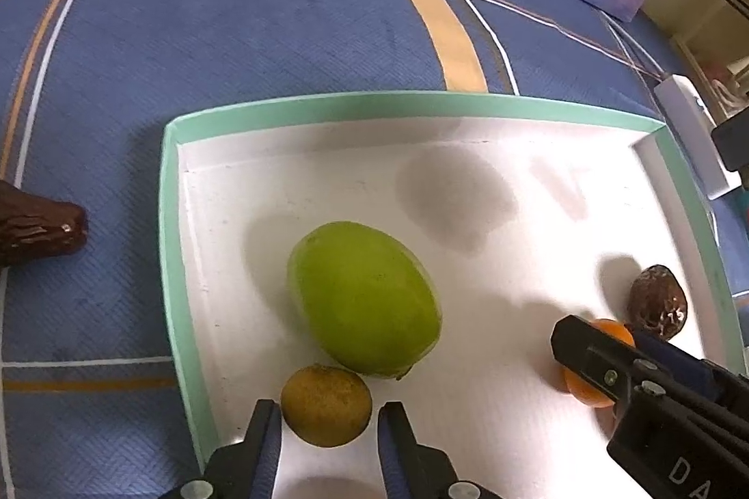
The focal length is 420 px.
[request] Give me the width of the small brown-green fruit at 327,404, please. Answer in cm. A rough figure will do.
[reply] 3 cm
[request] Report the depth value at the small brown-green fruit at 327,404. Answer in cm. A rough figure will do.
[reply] Roughly 11 cm.
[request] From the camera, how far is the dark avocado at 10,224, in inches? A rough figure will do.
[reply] The depth is 4 in.
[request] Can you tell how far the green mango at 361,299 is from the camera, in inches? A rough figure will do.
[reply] The green mango at 361,299 sits about 4 in away.
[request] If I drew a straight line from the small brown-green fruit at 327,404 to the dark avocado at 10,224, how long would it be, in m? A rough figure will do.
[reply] Roughly 0.11 m.
